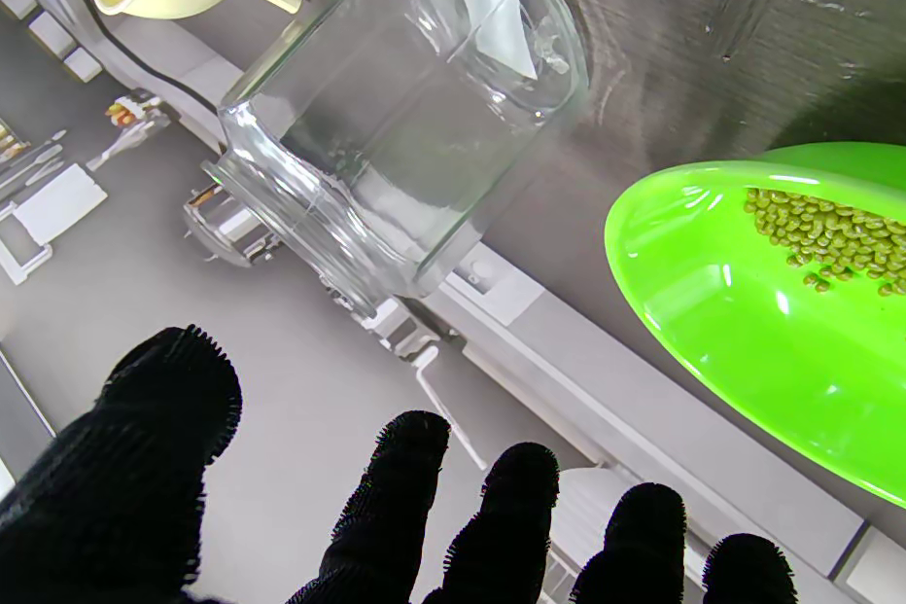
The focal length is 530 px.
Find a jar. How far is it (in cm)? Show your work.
Location: (402, 134)
Edge pixels: (309, 14), (497, 185)
Size in the image = sqrt((497 - 309)**2 + (185 - 14)**2) = 254 px
Physical size ~ 9.3 cm
Depth = focal length * physical size / size in the image = 530 * 9.3 / 254 = 19.4 cm
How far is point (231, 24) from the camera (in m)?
0.589
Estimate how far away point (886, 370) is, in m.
0.216
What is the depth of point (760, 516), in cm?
42.2
